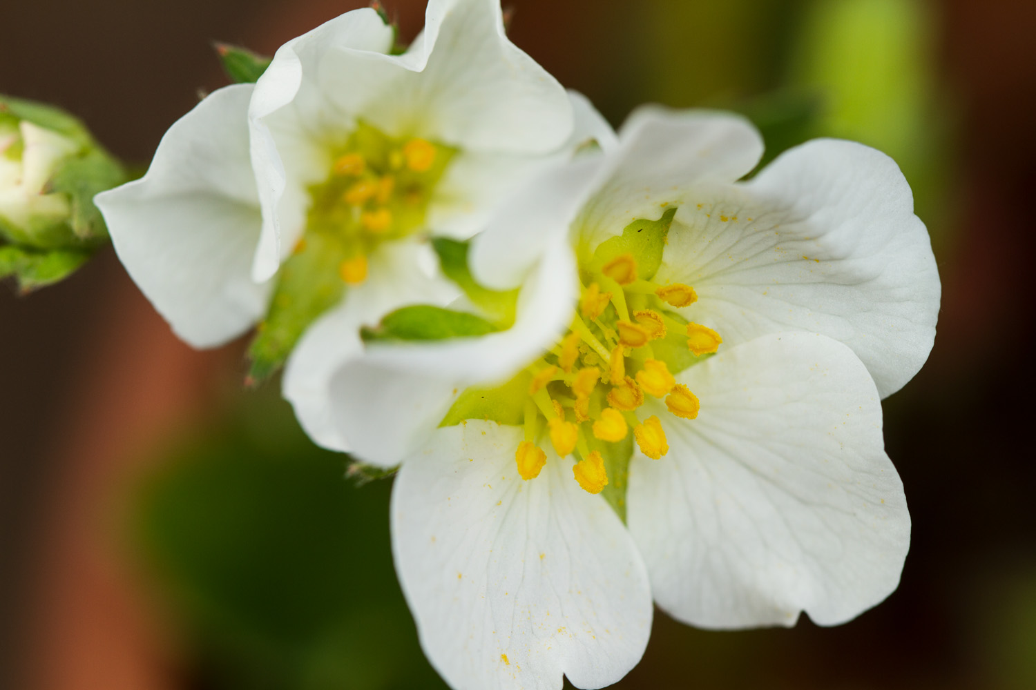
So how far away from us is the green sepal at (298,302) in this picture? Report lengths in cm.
7.6 centimetres
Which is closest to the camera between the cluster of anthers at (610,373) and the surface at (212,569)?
the cluster of anthers at (610,373)
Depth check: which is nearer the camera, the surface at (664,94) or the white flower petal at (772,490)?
the white flower petal at (772,490)
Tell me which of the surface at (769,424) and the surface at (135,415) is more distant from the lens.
the surface at (135,415)
